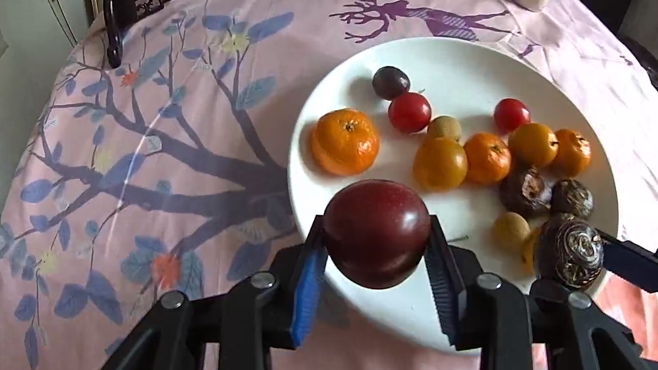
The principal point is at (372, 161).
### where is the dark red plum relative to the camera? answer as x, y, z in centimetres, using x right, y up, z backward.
(0.0, -2.7, -9.4)

